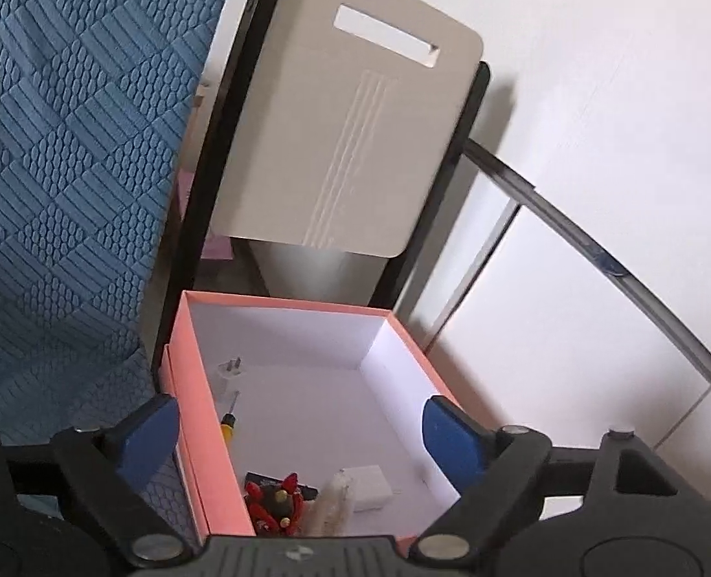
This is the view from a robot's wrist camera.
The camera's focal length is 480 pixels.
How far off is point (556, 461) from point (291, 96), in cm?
49.5

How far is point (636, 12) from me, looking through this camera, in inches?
19.8

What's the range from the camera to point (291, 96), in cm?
50.1

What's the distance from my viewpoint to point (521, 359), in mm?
634

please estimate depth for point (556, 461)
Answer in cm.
8.8

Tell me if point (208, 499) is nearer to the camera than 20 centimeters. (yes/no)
No

